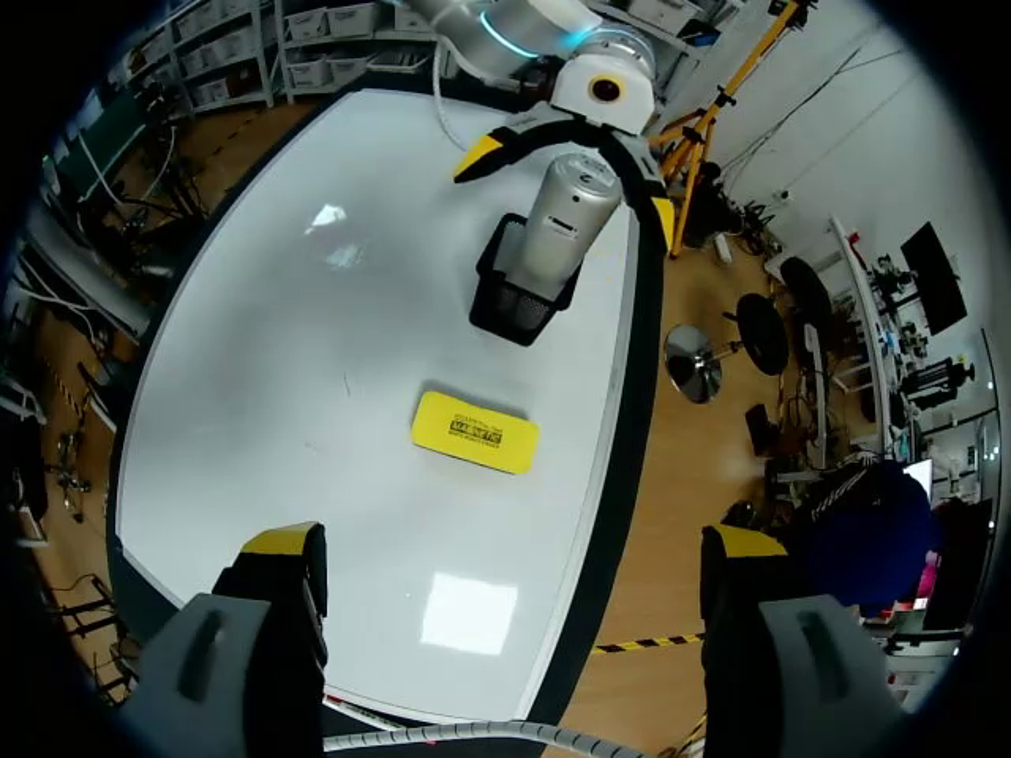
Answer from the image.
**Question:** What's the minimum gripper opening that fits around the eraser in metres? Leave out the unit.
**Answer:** 0.048

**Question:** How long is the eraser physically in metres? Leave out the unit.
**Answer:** 0.111

